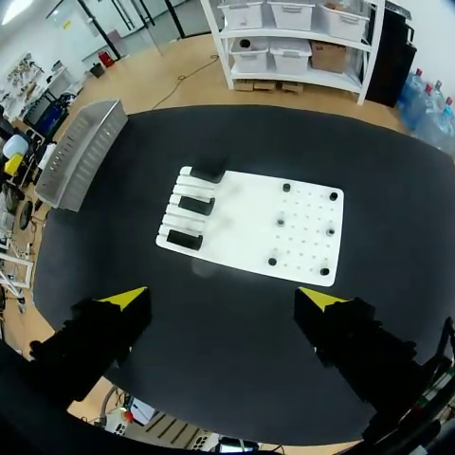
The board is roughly 6.2 inches across.
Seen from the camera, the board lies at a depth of 12.2 inches.
